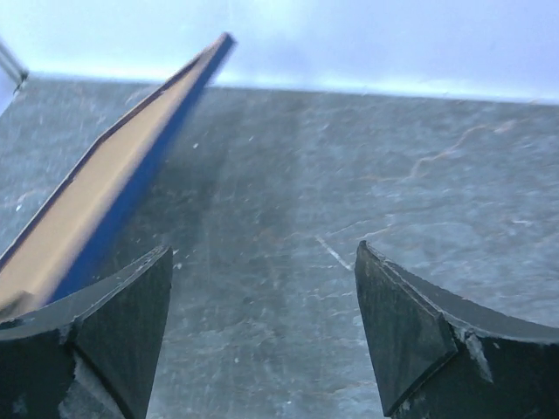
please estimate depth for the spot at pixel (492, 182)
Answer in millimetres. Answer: That's 548 millimetres.
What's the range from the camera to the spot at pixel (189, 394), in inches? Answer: That's 17.7 inches.
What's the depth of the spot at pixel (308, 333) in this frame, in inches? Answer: Looks like 18.5 inches.
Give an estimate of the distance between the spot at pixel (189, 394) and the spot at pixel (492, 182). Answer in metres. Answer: It comes to 0.500 metres.
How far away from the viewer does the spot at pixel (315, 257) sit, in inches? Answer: It's roughly 20.5 inches from the lens.
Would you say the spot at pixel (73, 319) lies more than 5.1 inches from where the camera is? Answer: nope
